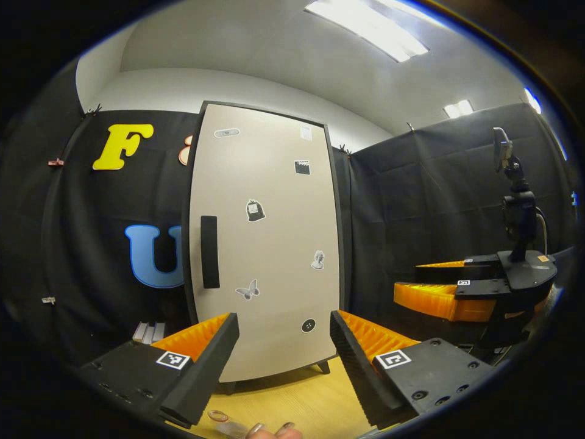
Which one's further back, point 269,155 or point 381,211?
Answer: point 381,211
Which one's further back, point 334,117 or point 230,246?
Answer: point 334,117
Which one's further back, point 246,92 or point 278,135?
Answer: point 246,92
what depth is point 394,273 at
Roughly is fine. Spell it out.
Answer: one hundred eleven centimetres
